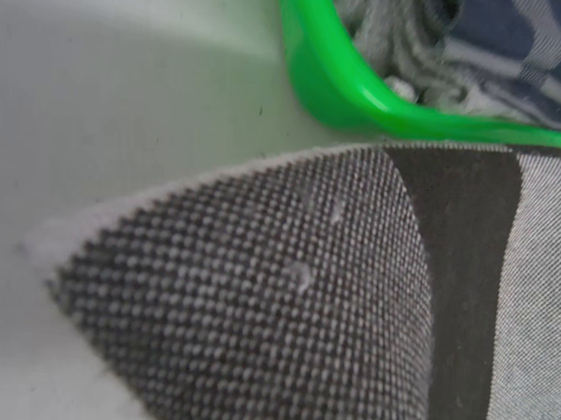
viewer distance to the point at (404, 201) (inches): 3.6
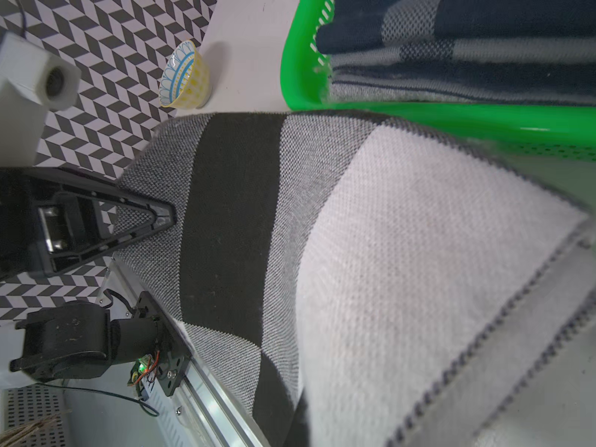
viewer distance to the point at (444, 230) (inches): 2.5
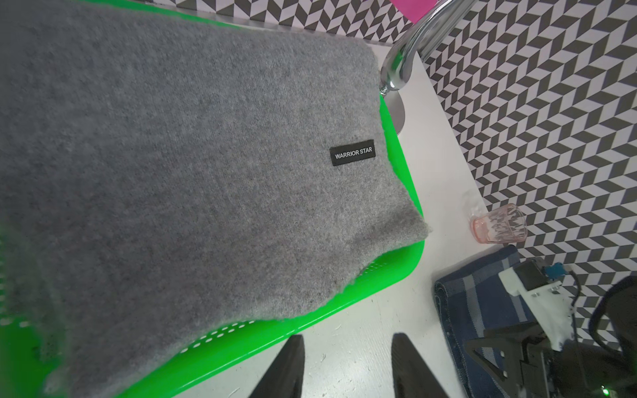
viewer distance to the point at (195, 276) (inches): 5.7
